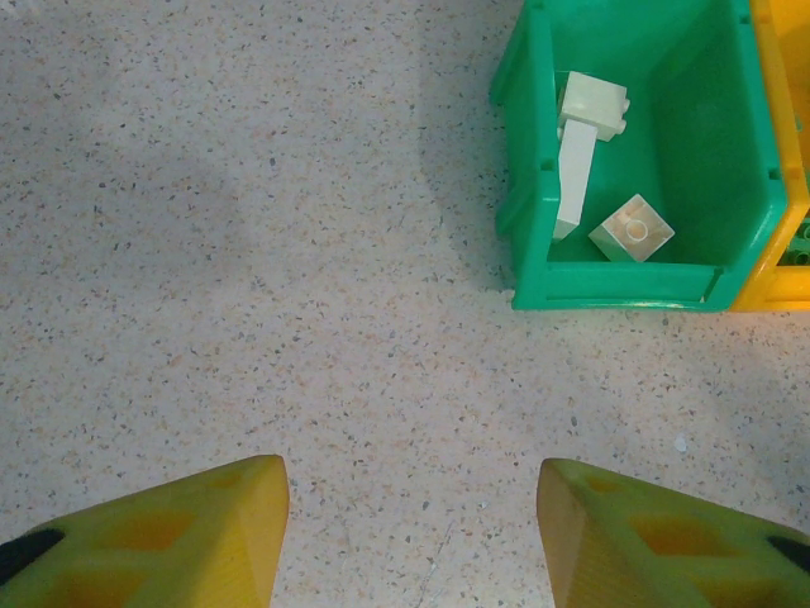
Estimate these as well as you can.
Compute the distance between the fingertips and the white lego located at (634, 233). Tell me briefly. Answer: Looks like 24.0cm.
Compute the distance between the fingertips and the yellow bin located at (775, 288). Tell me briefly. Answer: Looks like 26.2cm.
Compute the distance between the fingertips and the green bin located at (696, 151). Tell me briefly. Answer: Looks like 27.2cm.
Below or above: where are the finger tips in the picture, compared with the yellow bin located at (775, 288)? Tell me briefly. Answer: In the picture, the finger tips are below the yellow bin located at (775, 288).
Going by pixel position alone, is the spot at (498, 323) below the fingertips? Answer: No.
